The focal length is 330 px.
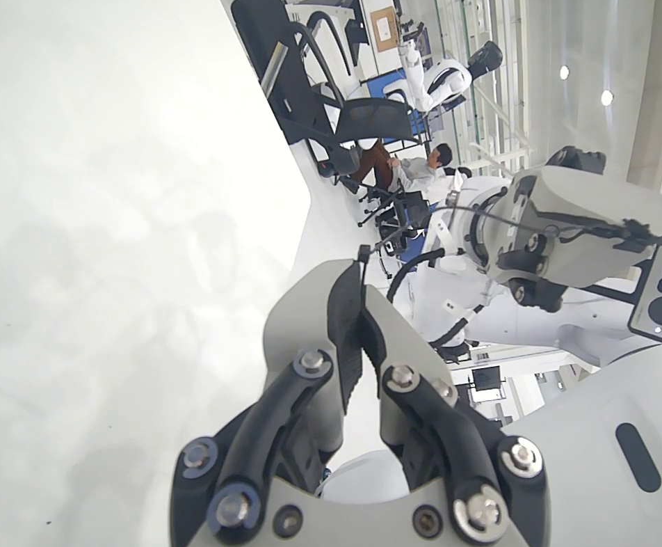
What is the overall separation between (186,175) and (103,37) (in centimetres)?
13.2

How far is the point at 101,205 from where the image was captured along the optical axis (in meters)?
0.27

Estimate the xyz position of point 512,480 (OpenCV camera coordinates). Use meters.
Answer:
(0.037, 0.043, 0.063)

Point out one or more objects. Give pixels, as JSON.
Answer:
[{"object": "black zip tie", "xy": [361, 255]}]

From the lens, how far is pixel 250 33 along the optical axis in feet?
3.29

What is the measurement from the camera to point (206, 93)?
43.5 cm

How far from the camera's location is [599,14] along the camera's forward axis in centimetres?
406.6

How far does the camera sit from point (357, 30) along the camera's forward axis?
201.9 centimetres

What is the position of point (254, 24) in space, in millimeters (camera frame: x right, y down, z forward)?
(-223, -721, 984)

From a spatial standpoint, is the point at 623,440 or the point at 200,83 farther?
the point at 200,83

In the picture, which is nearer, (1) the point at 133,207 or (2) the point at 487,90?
(1) the point at 133,207

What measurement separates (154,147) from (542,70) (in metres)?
6.66

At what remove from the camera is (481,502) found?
5.8cm

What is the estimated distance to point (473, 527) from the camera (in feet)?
0.18

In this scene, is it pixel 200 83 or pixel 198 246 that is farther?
pixel 200 83

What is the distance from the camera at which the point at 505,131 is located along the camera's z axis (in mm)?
5812

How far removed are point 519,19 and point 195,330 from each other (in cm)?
683.3

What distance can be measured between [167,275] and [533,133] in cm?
689.4
